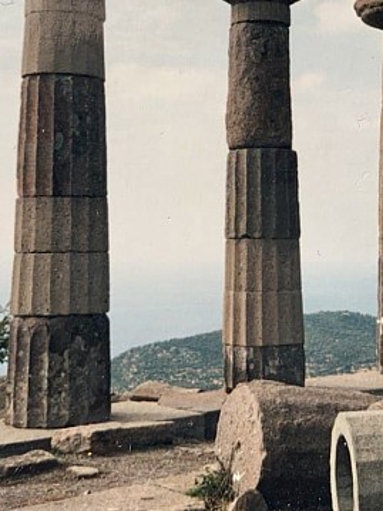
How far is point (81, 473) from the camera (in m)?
9.078
